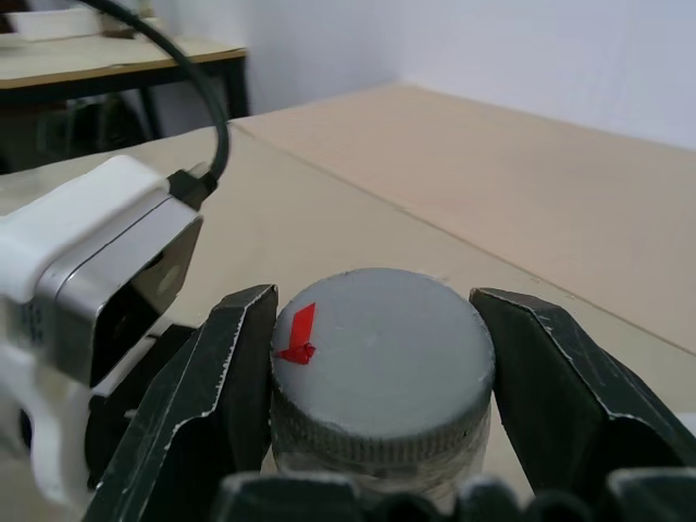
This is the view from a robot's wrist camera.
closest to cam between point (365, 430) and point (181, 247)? The closer one is point (365, 430).
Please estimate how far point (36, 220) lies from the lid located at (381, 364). roughly 7.6 cm
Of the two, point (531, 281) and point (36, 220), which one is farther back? Farther: point (531, 281)
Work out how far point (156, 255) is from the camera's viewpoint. Looks like 10.5 cm.
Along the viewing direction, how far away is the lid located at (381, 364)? Estimated at 8.1 cm.
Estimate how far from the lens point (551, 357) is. Maybe 6.8 cm.
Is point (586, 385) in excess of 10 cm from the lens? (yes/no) No.
